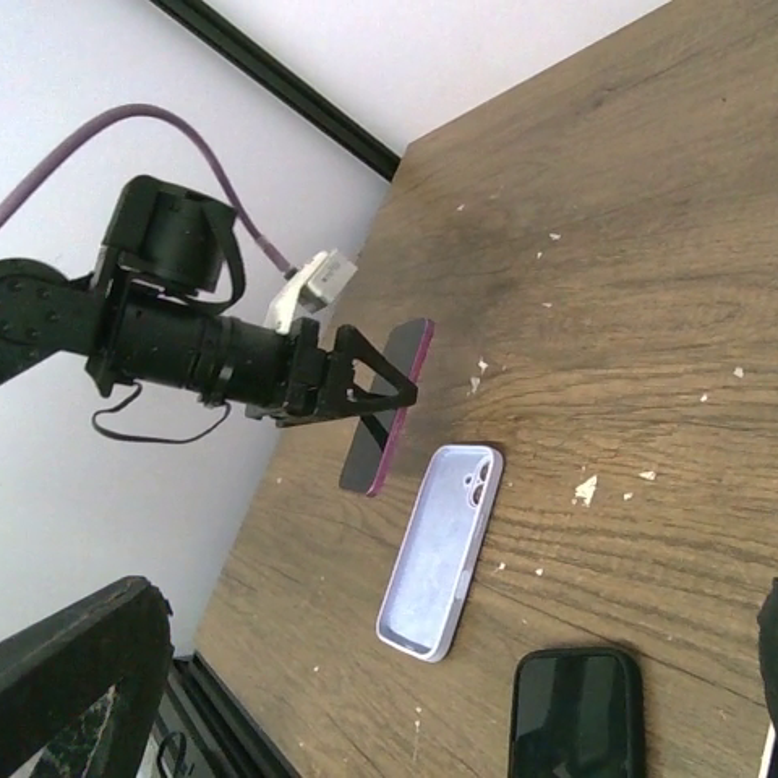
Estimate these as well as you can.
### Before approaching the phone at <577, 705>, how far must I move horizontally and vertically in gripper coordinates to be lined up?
Move the gripper 59 mm right and 209 mm down.

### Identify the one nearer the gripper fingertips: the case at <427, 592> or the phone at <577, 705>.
The answer is the phone.

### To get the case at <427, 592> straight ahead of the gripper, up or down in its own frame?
To aim directly at the case at <427, 592>, the end effector must shift, in its own frame, down.

